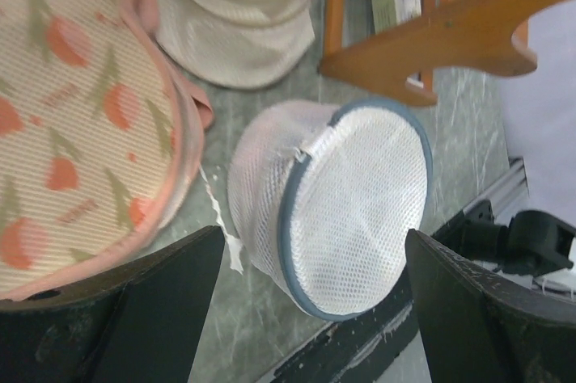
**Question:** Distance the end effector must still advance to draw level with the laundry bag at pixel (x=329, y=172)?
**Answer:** 6.4 cm

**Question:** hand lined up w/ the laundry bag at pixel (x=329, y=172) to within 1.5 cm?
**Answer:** no

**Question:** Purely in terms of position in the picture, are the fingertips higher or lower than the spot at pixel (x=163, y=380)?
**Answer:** higher

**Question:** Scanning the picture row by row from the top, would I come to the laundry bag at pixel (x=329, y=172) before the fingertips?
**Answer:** yes

